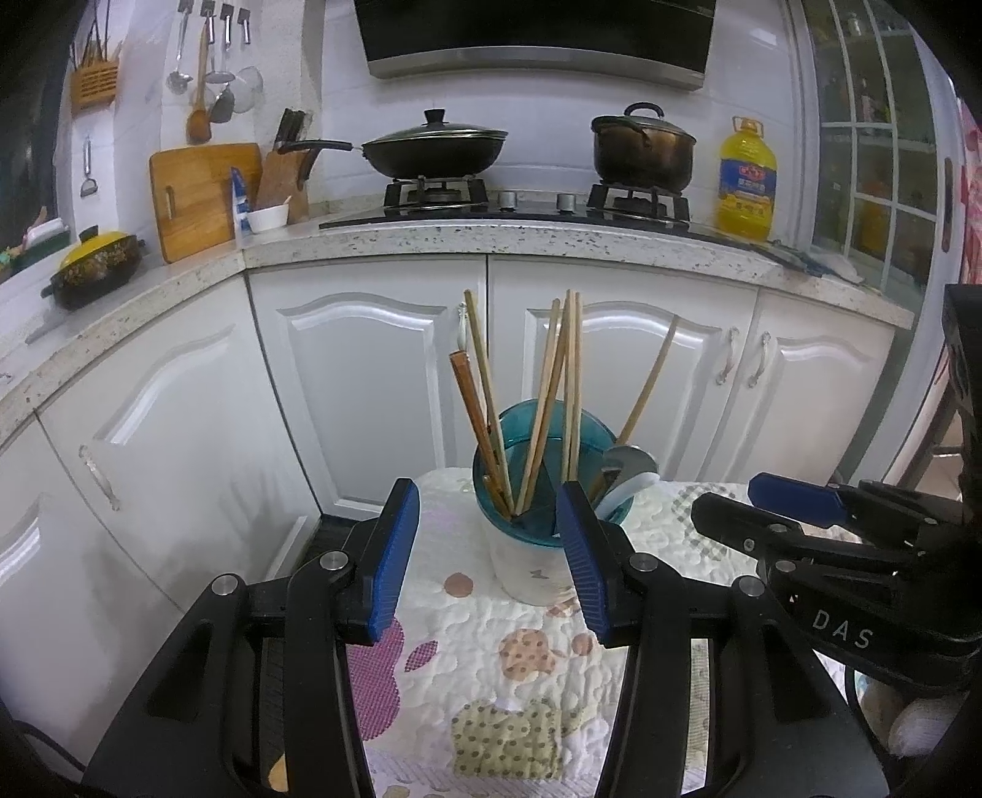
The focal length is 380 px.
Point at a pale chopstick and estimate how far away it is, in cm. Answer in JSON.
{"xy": [553, 311], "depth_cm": 29.4}
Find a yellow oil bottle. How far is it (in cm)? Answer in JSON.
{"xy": [748, 164], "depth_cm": 65.2}
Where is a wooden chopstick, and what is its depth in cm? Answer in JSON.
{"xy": [458, 358], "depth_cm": 23.1}
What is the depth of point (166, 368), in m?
0.415
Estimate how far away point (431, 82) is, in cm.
77.8
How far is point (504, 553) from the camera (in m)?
0.259
